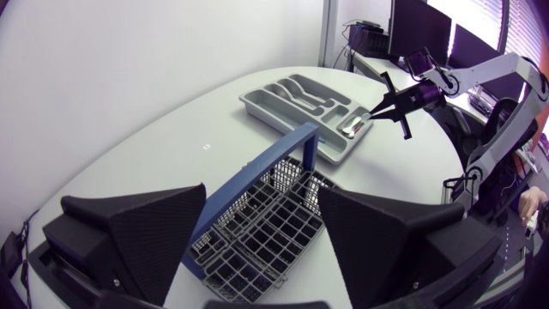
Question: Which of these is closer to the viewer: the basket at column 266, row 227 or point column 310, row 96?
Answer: basket at column 266, row 227

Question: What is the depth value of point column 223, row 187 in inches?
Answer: 6.1

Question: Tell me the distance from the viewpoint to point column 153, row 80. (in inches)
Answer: 21.8

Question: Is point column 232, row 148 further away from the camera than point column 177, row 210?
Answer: Yes.

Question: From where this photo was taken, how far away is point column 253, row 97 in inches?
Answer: 24.7

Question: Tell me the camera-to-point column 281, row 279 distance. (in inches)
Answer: 6.8

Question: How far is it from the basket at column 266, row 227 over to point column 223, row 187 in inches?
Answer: 4.3

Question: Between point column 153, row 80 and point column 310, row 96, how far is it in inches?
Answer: 21.4

